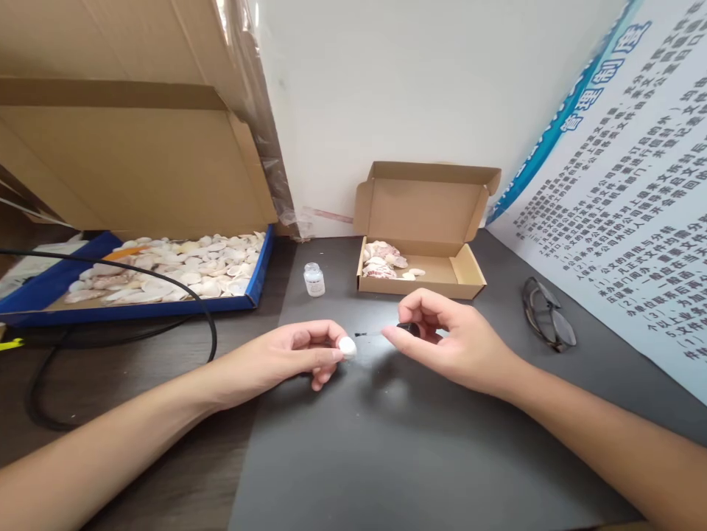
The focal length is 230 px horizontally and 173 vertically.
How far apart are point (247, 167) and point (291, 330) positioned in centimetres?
30.7

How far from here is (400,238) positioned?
390 mm

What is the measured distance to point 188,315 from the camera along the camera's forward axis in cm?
30.2

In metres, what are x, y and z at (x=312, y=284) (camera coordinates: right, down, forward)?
(-0.052, 0.032, 0.305)

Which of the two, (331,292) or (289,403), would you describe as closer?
(289,403)

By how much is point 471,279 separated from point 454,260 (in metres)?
0.06

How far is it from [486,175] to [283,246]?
0.36 m

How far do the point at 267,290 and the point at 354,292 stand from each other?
0.12 m

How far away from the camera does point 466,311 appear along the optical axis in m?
0.18

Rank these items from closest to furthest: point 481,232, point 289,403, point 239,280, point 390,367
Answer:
point 289,403, point 390,367, point 239,280, point 481,232

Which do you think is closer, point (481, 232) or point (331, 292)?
point (331, 292)

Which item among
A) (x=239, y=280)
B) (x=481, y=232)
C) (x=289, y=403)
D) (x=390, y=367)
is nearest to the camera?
(x=289, y=403)

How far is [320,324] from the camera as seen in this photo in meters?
0.23

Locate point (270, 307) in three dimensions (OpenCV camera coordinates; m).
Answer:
(-0.112, 0.074, 0.321)

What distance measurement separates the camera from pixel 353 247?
0.43 metres

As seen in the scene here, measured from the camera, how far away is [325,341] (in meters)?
0.24

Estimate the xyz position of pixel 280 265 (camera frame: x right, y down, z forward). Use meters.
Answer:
(-0.119, -0.001, 0.387)

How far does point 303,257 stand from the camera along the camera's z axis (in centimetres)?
40.8

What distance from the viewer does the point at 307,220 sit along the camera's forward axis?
0.41 meters

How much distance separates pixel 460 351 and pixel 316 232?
1.166 ft

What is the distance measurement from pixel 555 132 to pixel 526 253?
247mm

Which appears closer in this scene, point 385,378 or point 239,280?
point 385,378

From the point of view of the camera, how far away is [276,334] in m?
0.21
